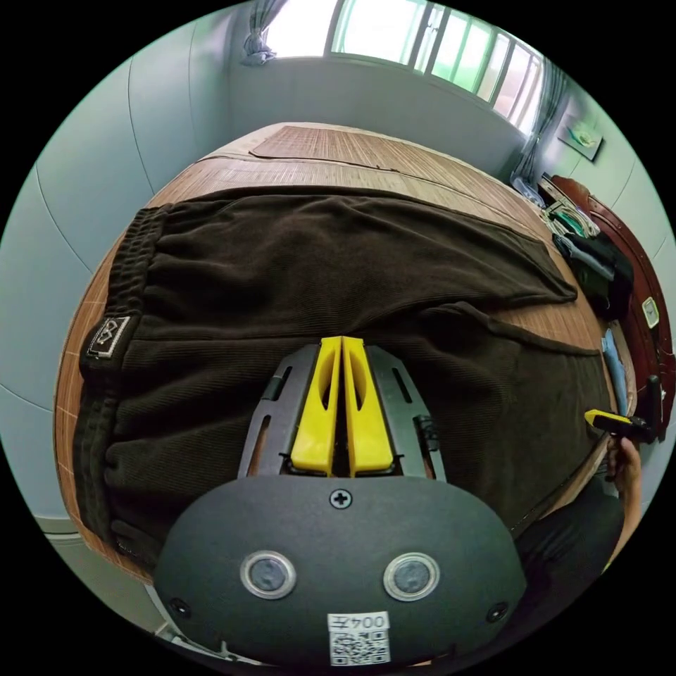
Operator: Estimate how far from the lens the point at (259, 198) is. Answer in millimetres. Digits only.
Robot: 218
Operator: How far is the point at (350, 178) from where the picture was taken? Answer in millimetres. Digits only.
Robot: 315
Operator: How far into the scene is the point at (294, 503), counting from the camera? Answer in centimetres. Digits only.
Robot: 4.4
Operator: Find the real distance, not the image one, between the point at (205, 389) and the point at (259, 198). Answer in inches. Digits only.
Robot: 10.0
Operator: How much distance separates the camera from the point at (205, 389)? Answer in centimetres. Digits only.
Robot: 11.8
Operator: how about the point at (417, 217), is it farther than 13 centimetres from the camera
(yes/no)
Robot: Yes
